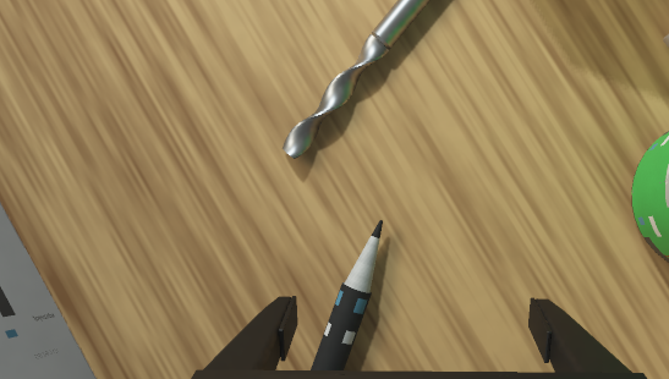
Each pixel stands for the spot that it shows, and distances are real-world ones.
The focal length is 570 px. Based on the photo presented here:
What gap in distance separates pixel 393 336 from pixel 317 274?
0.043 meters

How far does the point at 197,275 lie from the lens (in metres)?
0.266

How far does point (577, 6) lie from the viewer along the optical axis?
0.246 meters

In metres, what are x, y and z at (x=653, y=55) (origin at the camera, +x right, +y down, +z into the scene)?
(0.138, -0.058, 0.238)

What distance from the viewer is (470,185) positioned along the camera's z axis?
0.811 ft

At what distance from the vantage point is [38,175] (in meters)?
0.284

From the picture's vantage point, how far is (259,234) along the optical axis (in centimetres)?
26.2

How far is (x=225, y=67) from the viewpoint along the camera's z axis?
0.272 meters

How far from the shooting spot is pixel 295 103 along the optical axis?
0.868ft

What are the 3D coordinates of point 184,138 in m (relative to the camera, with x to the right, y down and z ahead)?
(-0.067, -0.023, 0.273)

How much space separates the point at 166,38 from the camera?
0.912 feet
